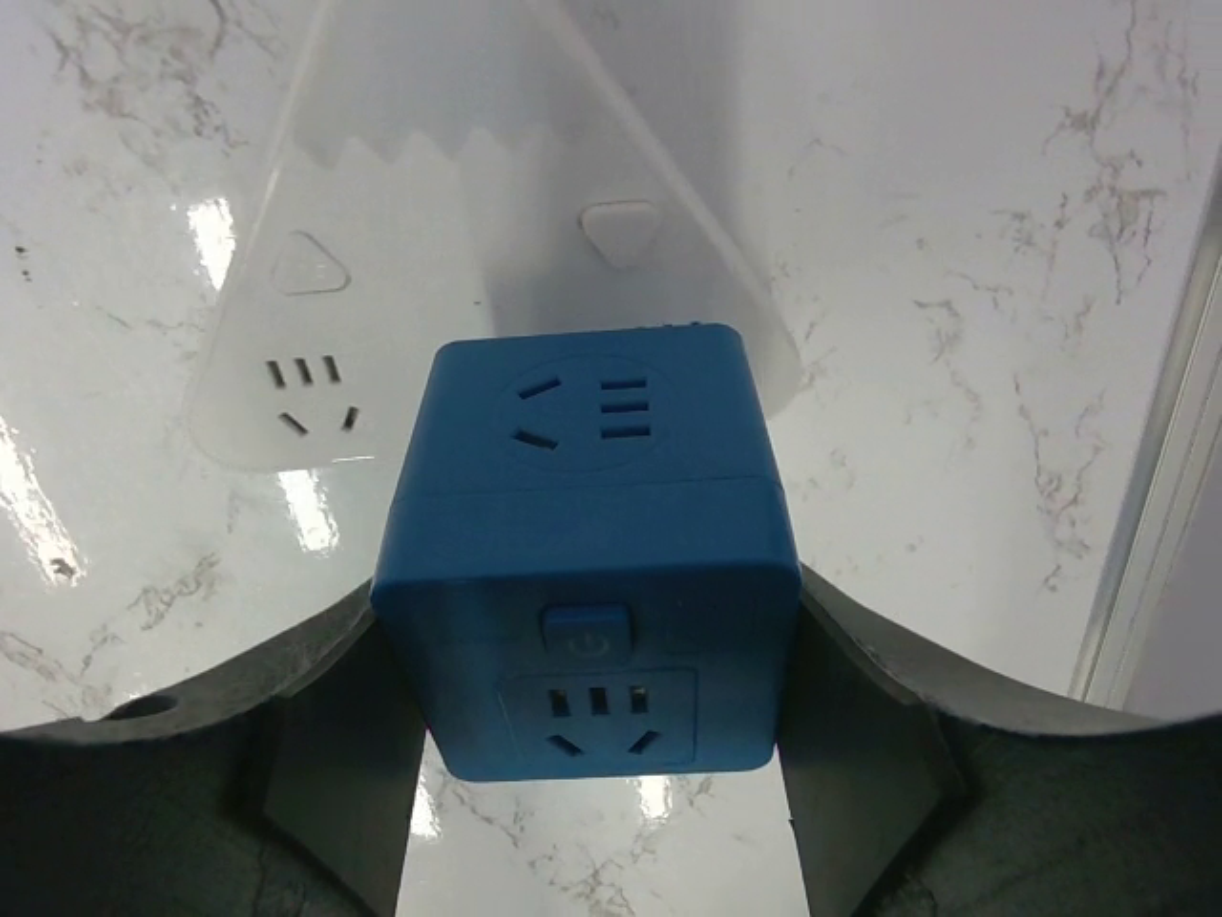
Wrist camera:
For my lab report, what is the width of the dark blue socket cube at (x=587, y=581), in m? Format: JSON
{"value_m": 0.057}
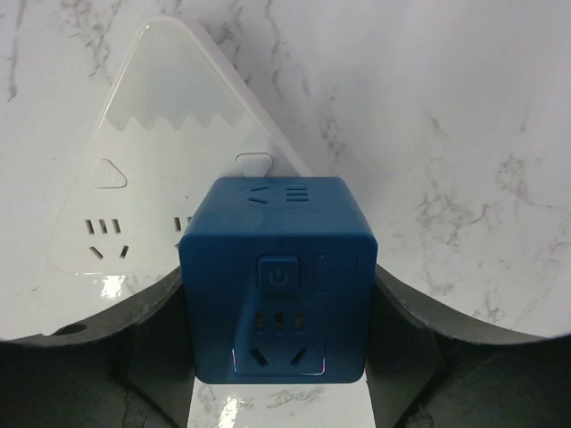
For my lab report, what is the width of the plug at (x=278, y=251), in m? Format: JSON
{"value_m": 0.059}
